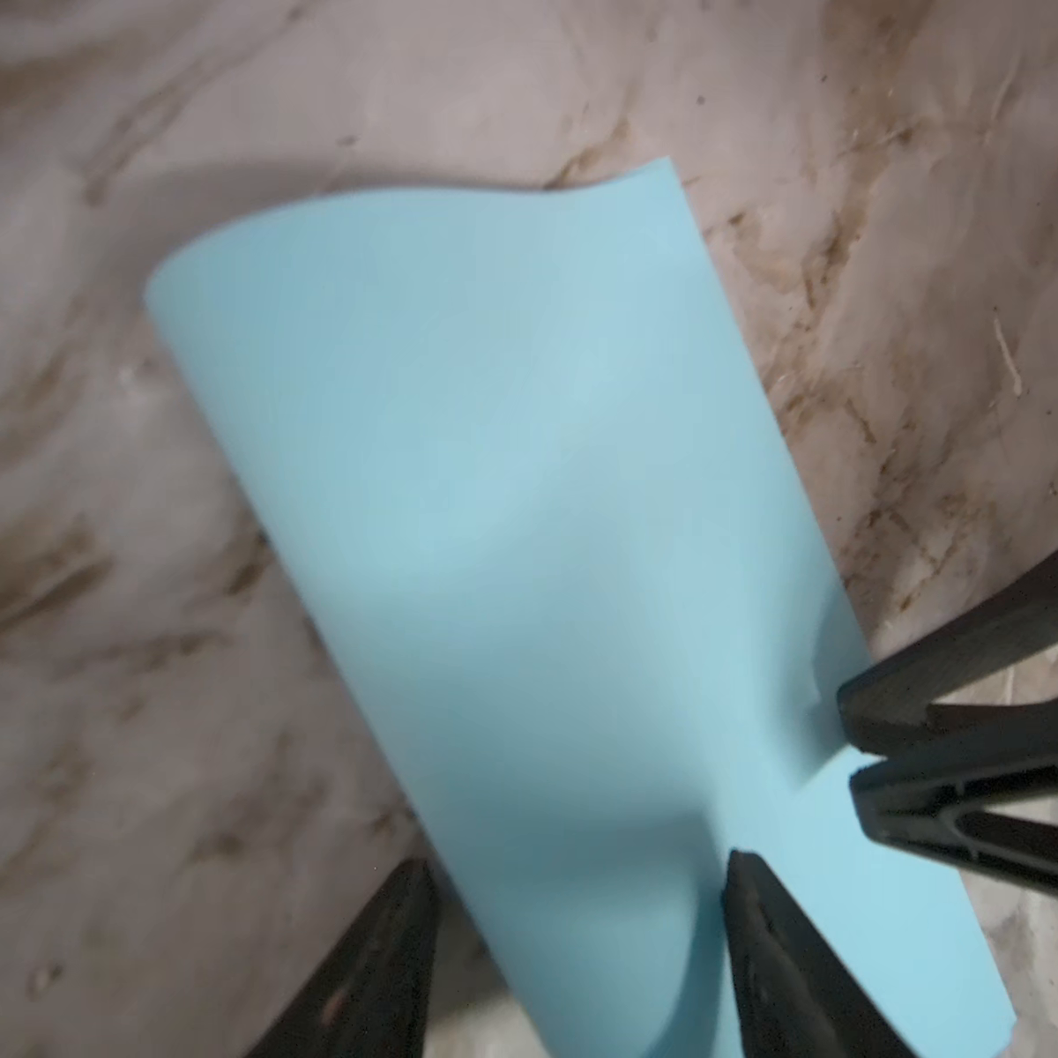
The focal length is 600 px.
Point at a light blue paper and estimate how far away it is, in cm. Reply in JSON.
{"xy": [468, 368], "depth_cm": 9.1}
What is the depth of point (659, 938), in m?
0.096
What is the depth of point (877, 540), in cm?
12.6
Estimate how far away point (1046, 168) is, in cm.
14.0
